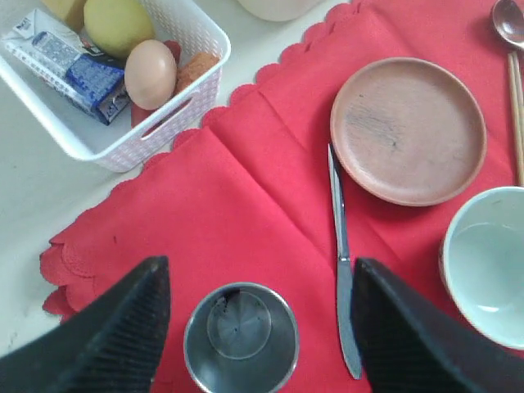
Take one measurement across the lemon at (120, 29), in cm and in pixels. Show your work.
Physical size ≈ 5.7 cm
Edge pixels: (86, 29), (153, 29)
Apparent size = 153 − 86 = 67 px
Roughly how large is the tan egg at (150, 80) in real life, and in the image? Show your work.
Physical size ≈ 5.5 cm
Edge pixels: (150, 40), (150, 109)
Apparent size = 109 − 40 = 69 px
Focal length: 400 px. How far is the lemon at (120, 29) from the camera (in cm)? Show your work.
Distance = focal length × physical size / apparent size = 400 × 5.7 / 67 = 34.0 cm
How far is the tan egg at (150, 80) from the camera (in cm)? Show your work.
Distance = focal length × physical size / apparent size = 400 × 5.5 / 69 = 31.9 cm
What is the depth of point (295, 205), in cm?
37.1
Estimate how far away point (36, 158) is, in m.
0.37
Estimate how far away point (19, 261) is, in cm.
34.9
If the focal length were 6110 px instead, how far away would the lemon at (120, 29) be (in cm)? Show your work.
Distance = focal length × physical size / apparent size = 6110 × 5.7 / 67 = 519.8 cm
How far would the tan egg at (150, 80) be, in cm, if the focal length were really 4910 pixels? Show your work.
Distance = focal length × physical size / apparent size = 4910 × 5.5 / 69 = 391.4 cm
